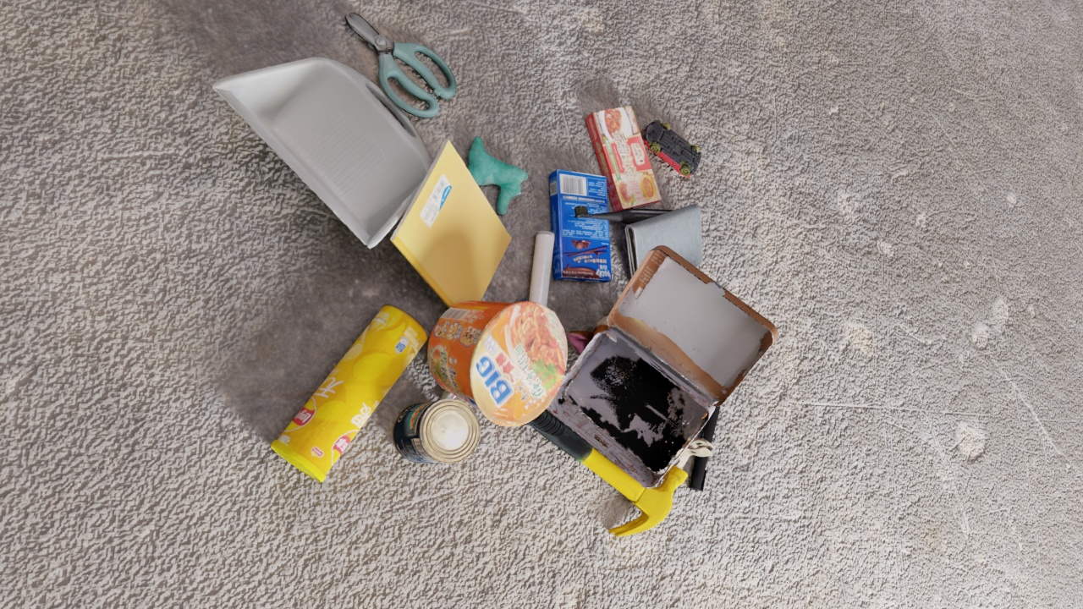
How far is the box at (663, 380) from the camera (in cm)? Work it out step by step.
Edge pixels: (724, 288), (608, 458)
True size ≈ 25.4 cm
Size in pixels = √((724 - 608)² + (458 - 288)²) = 206 px
Focal length ≈ 780 px
Distance = focal length · true size / size in pixels = 780 · 25.4 / 206 = 96.2 cm
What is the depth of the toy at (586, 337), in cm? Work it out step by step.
Edge pixels: (571, 330), (714, 428)
True size ≈ 23.9 cm
Size in pixels = √((714 - 571)² + (428 - 330)²) = 173 px
Distance = focal length · true size / size in pixels = 780 · 23.9 / 173 = 107.8 cm
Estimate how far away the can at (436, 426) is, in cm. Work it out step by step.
Edge pixels: (393, 430), (480, 430)
True size ≈ 10.4 cm
Size in pixels = 480 - 393 = 87 px
Distance = focal length · true size / size in pixels = 780 · 10.4 / 87 = 93.2 cm
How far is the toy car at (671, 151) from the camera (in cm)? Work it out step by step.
Edge pixels: (645, 127), (698, 167)
True size ≈ 10.3 cm
Size in pixels = √((698 - 645)² + (167 - 127)²) = 66 px
Distance = focal length · true size / size in pixels = 780 · 10.3 / 66 = 121.7 cm
